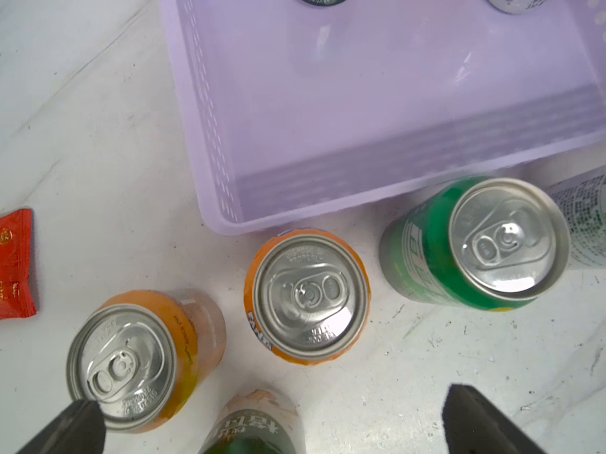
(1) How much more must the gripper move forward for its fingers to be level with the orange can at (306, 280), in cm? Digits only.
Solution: 7.2
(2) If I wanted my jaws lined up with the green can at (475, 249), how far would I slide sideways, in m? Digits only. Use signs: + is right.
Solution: 0.104
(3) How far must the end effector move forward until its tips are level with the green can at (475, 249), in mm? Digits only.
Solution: 78
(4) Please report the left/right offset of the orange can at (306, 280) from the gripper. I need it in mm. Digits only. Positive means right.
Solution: 26
